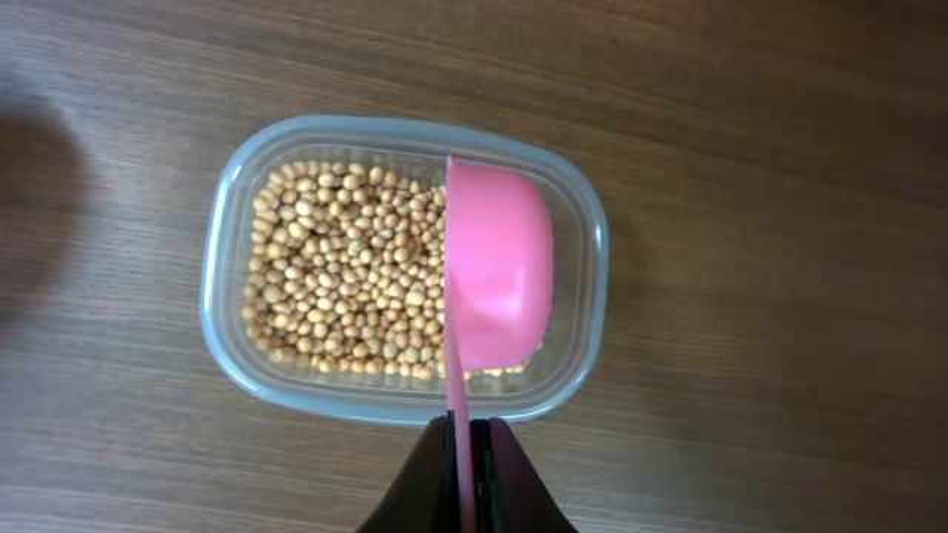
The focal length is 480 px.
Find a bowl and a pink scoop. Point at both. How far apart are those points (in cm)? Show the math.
Bowl: pixel (409, 147), depth ≈ 20.0 cm
Pink scoop: pixel (498, 239), depth ≈ 13.7 cm
Offset across the image ≈ 5.3 cm
Depth offset = 20.0 − 13.7 = 6.3 cm
Total distance = √(offset across the image² + depth offset²) = √(5.3² + 6.3²) = 8.2 cm
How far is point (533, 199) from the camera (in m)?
0.145
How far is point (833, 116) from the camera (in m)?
0.310
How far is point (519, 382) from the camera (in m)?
0.215
